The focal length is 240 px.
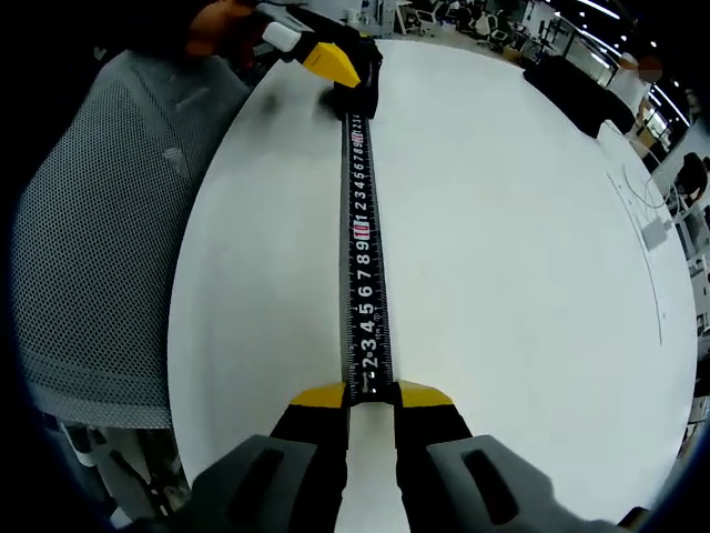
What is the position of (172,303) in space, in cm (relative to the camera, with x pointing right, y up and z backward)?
(-15.4, -2.5, -14.2)

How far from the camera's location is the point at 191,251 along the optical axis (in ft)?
0.517

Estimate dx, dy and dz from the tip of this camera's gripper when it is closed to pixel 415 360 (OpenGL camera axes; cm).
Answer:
(2.6, 1.1, -0.5)

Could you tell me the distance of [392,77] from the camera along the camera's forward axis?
25.2 cm

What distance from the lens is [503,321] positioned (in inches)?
5.36

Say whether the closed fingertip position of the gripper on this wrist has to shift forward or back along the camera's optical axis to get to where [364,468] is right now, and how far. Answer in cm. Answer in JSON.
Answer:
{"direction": "back", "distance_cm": 1.9}

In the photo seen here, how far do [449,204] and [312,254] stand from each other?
109 mm

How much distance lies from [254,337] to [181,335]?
0.068 m

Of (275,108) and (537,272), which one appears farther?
(275,108)

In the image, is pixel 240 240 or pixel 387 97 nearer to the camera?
pixel 240 240

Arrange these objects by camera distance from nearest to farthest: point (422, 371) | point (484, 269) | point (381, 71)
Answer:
point (422, 371), point (484, 269), point (381, 71)

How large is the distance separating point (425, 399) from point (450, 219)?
0.415 feet

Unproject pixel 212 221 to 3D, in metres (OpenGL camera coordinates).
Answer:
(-0.129, 0.044, -0.167)

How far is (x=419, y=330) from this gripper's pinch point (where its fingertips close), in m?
0.042

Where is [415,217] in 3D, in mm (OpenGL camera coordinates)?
(37, 40, -163)

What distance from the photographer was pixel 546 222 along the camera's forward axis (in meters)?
0.164

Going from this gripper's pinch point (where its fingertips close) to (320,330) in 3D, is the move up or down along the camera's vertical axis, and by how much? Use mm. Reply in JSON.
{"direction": "up", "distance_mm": 27}

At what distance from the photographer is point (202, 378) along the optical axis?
0.124 m

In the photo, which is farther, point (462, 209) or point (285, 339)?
point (462, 209)

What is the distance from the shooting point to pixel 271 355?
131mm

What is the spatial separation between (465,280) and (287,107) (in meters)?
0.273

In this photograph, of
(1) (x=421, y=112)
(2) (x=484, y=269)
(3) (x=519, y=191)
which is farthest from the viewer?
(1) (x=421, y=112)

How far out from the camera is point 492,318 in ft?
0.450

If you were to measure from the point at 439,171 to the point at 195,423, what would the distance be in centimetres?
27.8

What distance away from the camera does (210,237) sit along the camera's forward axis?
161 mm

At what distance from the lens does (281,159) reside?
0.188 m

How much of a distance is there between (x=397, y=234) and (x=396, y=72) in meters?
0.297
